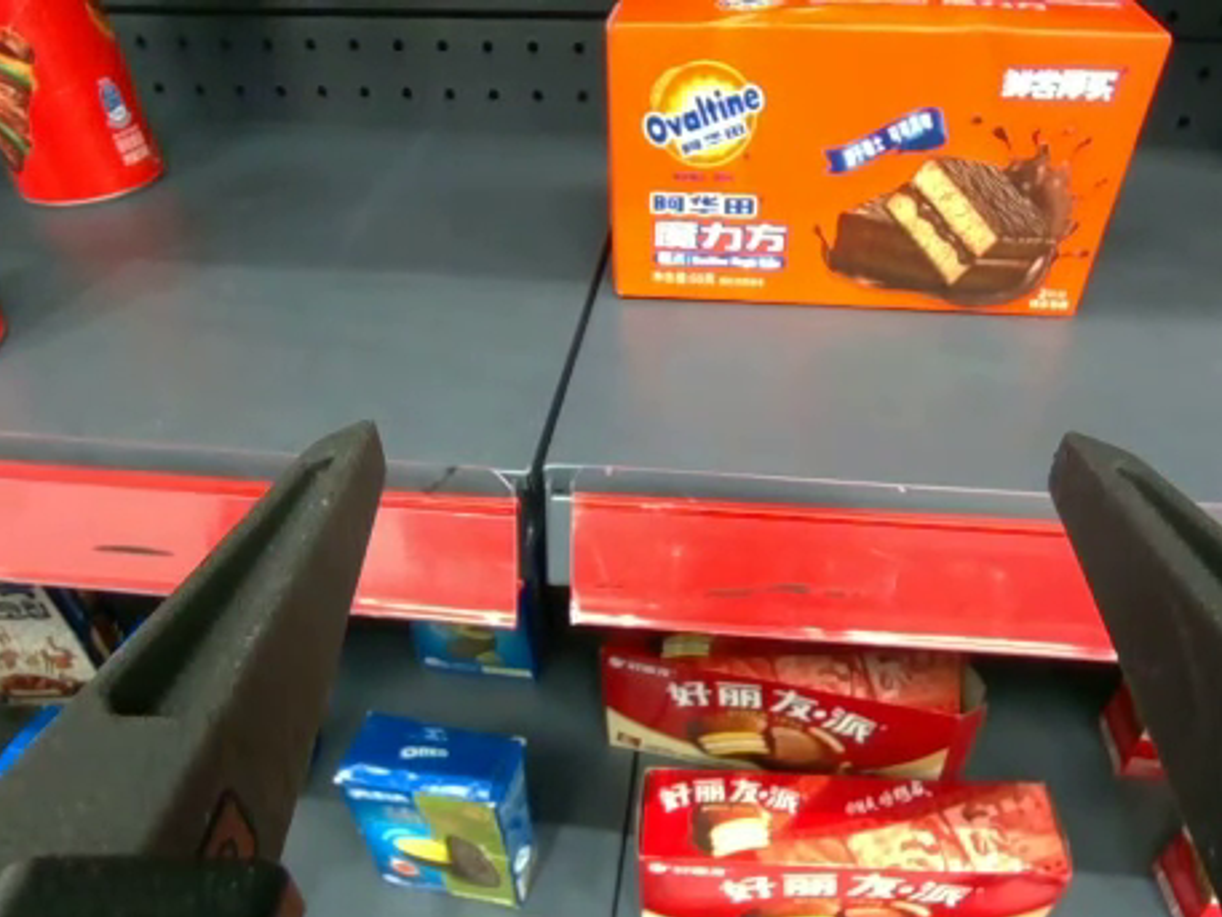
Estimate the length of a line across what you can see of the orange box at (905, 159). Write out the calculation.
Physical span ≈ 16.7 cm
Edges: (608, 159), (1132, 159)
Span in pixels = 1132 - 608 = 524 px
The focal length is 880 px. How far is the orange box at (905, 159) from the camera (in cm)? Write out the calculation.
Distance from the camera = focal length · physical span / span in pixels = 880 · 16.7 / 524 = 28.0 cm
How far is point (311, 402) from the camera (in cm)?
28.6
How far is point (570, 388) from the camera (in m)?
0.29
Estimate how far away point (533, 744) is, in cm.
60.8
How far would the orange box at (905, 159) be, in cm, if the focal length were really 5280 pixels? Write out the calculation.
Distance from the camera = focal length · physical span / span in pixels = 5280 · 16.7 / 524 = 168.3 cm
